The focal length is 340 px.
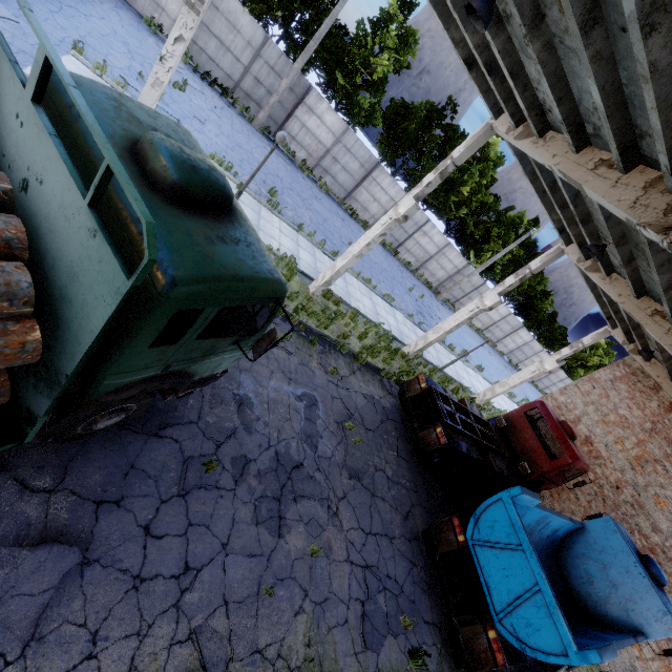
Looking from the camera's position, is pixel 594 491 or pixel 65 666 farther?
pixel 594 491

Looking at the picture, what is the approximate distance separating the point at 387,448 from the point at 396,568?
3273 millimetres

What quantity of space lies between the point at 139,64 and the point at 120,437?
50.2ft

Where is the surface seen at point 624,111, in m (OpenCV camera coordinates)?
(4.46, -3.47, 5.20)

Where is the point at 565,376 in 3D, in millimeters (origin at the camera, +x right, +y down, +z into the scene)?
(30065, 5298, 44031)

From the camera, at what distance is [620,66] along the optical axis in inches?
186

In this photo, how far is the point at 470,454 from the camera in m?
11.4

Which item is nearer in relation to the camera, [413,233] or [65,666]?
[65,666]

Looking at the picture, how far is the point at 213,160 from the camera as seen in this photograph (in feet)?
43.0

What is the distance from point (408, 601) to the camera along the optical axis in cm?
762

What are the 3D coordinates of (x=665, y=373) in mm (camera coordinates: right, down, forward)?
(14114, 1598, 14406)

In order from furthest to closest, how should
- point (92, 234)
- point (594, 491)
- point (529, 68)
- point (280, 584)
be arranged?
point (594, 491)
point (529, 68)
point (280, 584)
point (92, 234)

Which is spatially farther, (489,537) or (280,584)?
(489,537)

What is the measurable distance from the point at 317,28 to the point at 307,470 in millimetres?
22858

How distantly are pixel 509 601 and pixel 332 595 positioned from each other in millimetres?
3568

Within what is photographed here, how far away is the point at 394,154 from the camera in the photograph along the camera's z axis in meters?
23.5

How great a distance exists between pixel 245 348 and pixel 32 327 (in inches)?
122

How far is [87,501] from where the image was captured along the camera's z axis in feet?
14.8

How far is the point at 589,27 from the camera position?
4418 millimetres

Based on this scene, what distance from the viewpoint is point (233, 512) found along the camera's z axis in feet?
19.4

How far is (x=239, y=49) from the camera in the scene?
57.7ft

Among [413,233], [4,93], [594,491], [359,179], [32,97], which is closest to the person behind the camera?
[32,97]

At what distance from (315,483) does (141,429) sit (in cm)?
389
